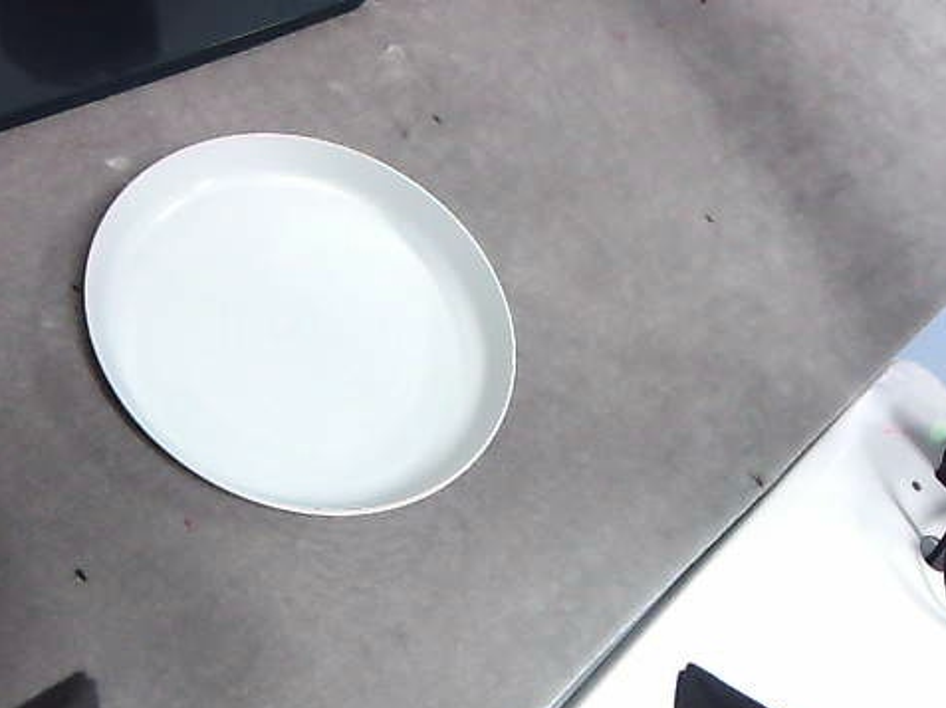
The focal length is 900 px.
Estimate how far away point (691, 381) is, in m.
0.460
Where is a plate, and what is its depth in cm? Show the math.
Location: (300, 320)
Edges: (99, 224), (500, 425)
Size in the image = sqrt((500 - 99)^2 + (425 - 224)^2) = 449 px
Real size: about 18.7 cm
Distance from the camera = focal length * real size / size in the image = 900 * 18.7 / 449 = 37.5 cm
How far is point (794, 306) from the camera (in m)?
0.507
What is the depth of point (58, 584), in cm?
32.2
